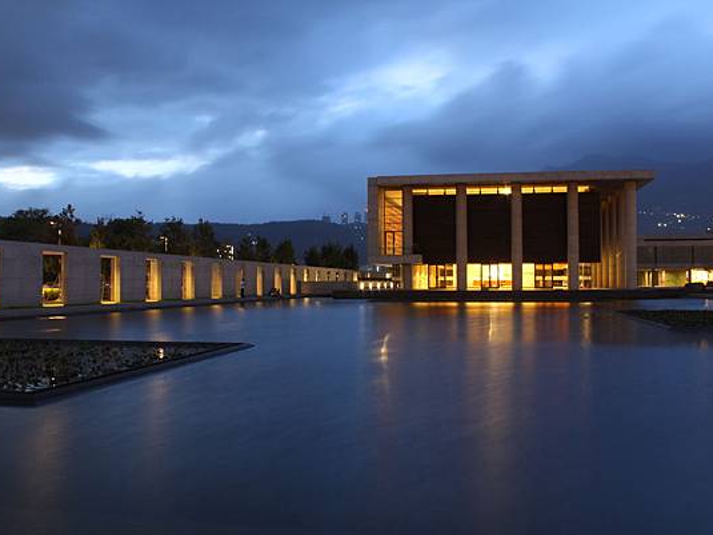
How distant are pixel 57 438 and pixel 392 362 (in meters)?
7.24

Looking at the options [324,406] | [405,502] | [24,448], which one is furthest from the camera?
[324,406]

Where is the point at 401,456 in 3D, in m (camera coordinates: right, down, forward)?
(0.44, 1.83, 6.06)

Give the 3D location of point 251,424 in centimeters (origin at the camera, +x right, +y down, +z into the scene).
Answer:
(-124, 185, 742)

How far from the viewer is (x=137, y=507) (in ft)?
15.7

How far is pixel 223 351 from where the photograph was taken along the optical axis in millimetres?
14641

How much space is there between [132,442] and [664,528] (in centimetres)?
505

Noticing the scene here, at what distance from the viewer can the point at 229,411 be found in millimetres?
8169

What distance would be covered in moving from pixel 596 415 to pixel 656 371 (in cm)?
422

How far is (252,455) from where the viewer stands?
20.1 ft

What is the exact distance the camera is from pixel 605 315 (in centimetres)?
2895

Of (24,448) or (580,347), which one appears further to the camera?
(580,347)

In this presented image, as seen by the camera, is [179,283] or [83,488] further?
[179,283]

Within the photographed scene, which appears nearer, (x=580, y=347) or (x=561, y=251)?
(x=580, y=347)

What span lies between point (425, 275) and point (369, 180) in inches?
436

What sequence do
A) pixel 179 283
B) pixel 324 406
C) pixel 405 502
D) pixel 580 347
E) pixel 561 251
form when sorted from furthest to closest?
pixel 561 251, pixel 179 283, pixel 580 347, pixel 324 406, pixel 405 502

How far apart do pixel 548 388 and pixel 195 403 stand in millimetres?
5229

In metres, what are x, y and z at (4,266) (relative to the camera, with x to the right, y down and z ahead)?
(-18.63, -0.07, 33.42)

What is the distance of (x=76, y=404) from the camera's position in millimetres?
8607

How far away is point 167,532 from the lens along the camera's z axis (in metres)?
4.31

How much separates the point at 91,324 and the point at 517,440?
72.0 ft

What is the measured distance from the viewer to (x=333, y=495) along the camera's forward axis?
501 centimetres

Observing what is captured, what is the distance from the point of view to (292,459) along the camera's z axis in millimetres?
5997
